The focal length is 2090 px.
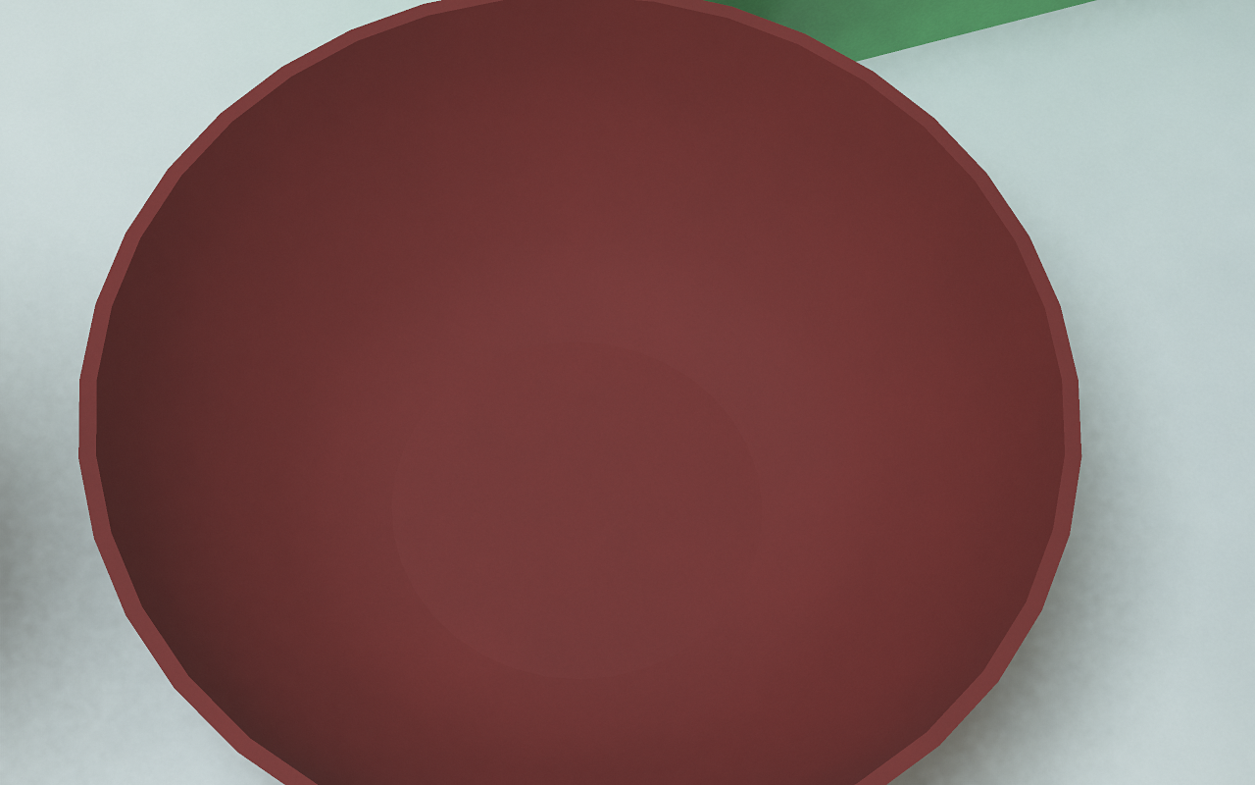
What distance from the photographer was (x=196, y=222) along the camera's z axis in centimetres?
39.4

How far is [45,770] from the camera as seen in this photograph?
391 millimetres

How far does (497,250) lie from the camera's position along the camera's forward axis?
0.435 meters

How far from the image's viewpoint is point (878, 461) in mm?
413

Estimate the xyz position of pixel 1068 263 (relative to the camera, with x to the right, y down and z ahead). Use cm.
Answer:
(9.6, -2.8, 45.4)

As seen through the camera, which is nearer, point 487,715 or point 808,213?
point 487,715

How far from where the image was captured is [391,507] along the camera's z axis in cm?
41.5

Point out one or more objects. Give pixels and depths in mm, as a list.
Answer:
- bowl (578, 409): 428 mm

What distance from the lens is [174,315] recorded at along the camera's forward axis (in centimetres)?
39.1

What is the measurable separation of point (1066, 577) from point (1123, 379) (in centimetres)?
4.9

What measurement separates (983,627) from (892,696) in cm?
2.1

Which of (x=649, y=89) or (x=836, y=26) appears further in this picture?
(x=836, y=26)

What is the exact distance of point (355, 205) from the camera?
0.420 meters

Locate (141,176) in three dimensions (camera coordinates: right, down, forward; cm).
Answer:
(-10.6, -4.7, 45.4)

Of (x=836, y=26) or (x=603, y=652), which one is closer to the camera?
(x=603, y=652)

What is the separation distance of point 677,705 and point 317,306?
0.107 metres

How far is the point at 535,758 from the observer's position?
385 mm

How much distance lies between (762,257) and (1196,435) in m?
0.098
